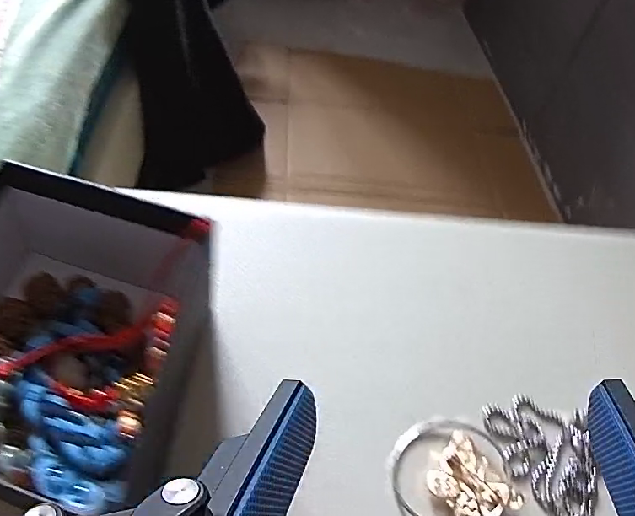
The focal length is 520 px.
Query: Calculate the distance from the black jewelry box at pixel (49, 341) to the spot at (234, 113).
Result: 68 centimeters
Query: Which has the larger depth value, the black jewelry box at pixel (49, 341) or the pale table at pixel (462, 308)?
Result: The pale table is further away.
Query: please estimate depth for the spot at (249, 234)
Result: Maybe 26 centimeters.
